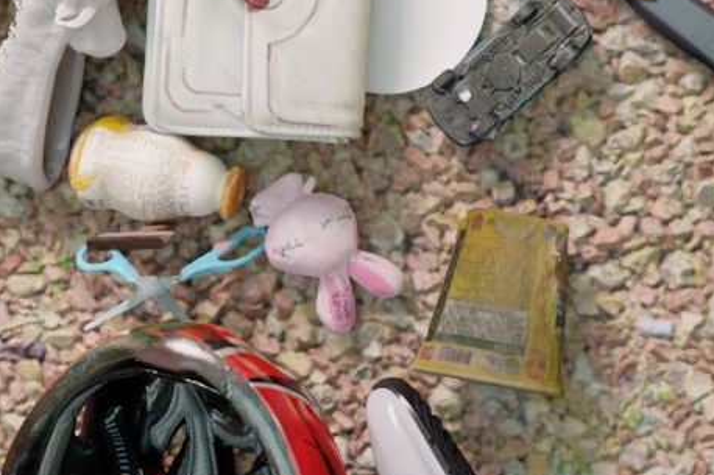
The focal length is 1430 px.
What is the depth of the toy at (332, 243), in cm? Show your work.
Opposite edges: (254, 195), (354, 323)
Real span parallel to the image plane ~ 10.6 cm
Span in pixels = sqrt((354 - 254)**2 + (323 - 195)**2) = 162 px
Distance from the camera = focal length * real span / span in pixels = 1430 * 10.6 / 162 = 93.6 cm
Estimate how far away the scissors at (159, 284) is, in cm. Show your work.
Opposite edges: (78, 268), (262, 249)
Real span parallel to the image plane ~ 12.0 cm
Span in pixels = sqrt((262 - 78)**2 + (268 - 249)**2) = 185 px
Distance from the camera = focal length * real span / span in pixels = 1430 * 12.0 / 185 = 92.8 cm
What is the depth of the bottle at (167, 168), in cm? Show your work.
Opposite edges: (71, 150), (240, 208)
Real span parallel to the image plane ~ 11.7 cm
Span in pixels = sqrt((240 - 71)**2 + (208 - 150)**2) = 179 px
Distance from the camera = focal length * real span / span in pixels = 1430 * 11.7 / 179 = 93.5 cm
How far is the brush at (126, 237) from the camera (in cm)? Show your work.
Opposite edges: (86, 246), (175, 234)
Real span parallel to the image plane ~ 5.6 cm
Span in pixels = sqrt((175 - 86)**2 + (246 - 234)**2) = 90 px
Distance from the camera = focal length * real span / span in pixels = 1430 * 5.6 / 90 = 89.0 cm
